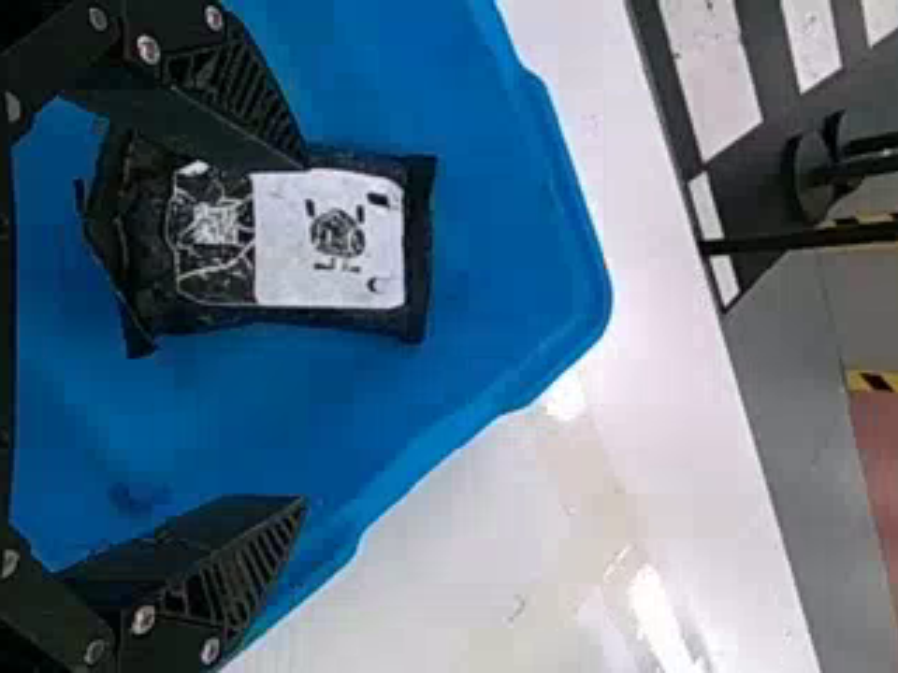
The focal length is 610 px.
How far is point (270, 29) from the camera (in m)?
0.256
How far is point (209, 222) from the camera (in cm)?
21.1
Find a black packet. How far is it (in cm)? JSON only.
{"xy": [203, 273], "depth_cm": 21.3}
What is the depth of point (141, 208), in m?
0.207
